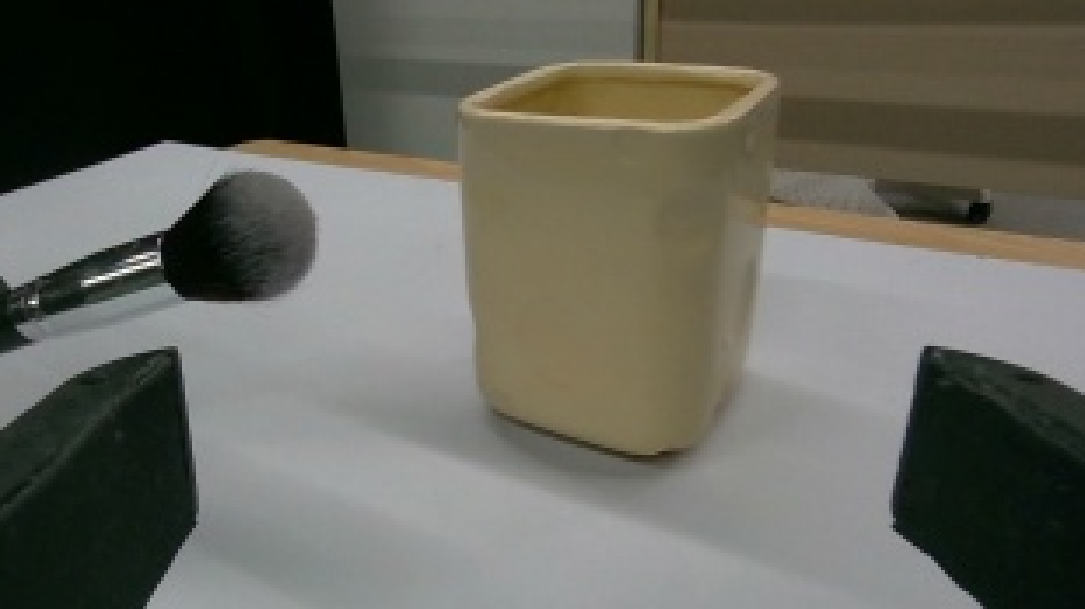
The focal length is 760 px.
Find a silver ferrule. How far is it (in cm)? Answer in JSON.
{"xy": [106, 288], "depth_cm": 20.3}
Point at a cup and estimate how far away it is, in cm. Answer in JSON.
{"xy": [617, 148], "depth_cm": 19.3}
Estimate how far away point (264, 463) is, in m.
0.258
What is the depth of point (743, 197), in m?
0.215
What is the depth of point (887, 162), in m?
1.290
